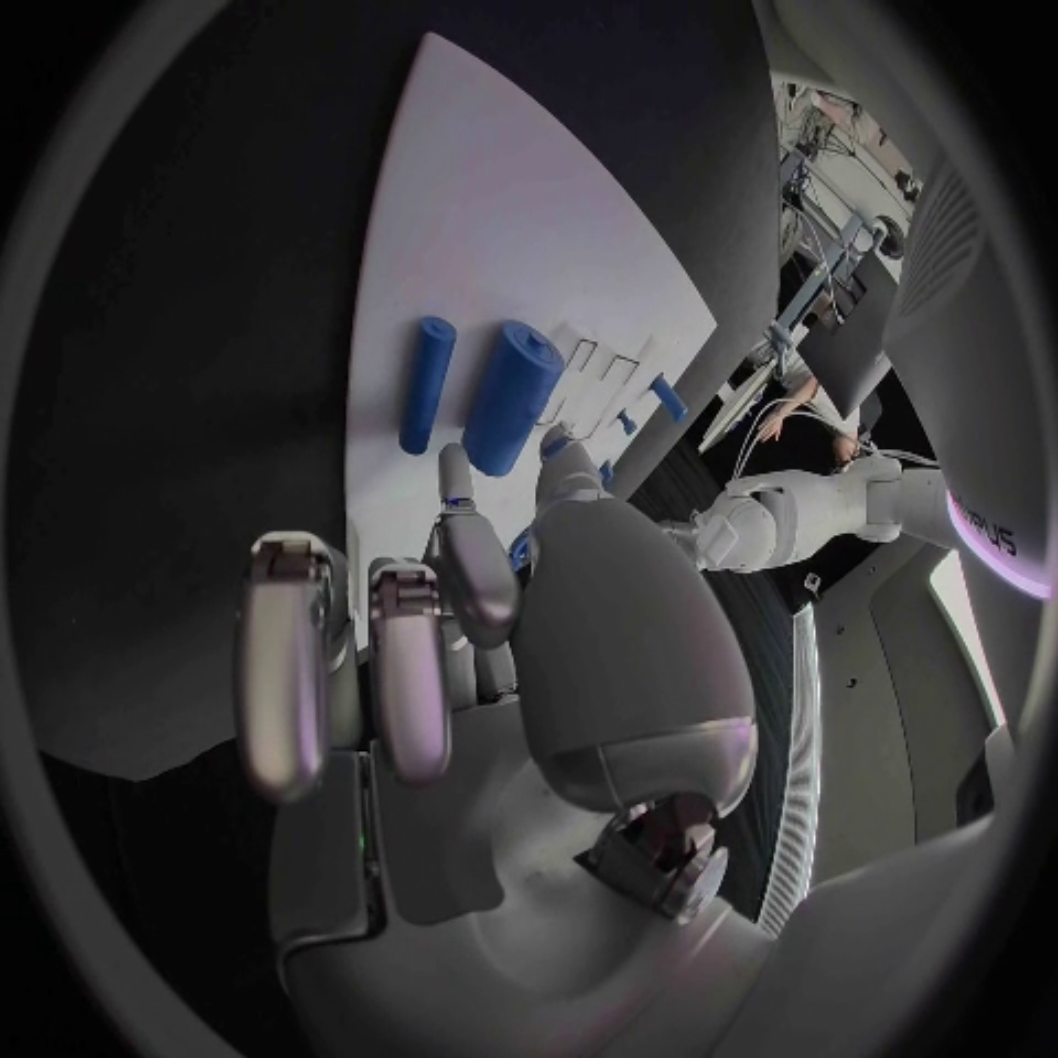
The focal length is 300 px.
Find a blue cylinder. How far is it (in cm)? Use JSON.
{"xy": [523, 369], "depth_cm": 11.8}
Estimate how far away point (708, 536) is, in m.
0.359
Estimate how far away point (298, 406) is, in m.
0.094
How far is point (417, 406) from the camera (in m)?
0.118
